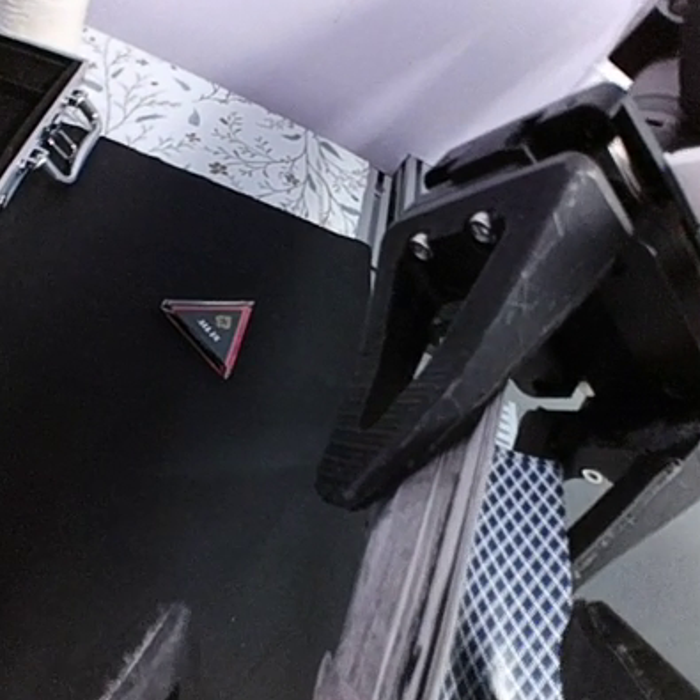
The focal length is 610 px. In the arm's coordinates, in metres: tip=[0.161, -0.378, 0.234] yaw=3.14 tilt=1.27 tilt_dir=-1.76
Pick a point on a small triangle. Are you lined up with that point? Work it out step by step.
Small triangle: at (215, 326)
Where the gripper would land if lowered vertically: (380, 635)
Error right in the picture ≈ -0.005 m
Error up in the picture ≈ 0.252 m
Picture right, in the arm's axes = (cos(yaw), sin(yaw)) = (cos(3.14), sin(3.14)) = (-1.000, 0.002)
Picture up, in the arm's axes = (-sin(yaw), cos(yaw)) = (-0.002, -1.000)
Move = error right × picture right + error up × picture up = -0.005 × (-1.000, 0.002) + 0.252 × (-0.002, -1.000) = (0.004, -0.252) m
New position = tip + move = (0.161, -0.378) + (0.004, -0.252) = (0.165, -0.630) m
Length of the move = √(0.004² + (-0.252)²) = 0.252 m
Lined up (within 0.02 m)? 0.252 ≥ 0.02, so no
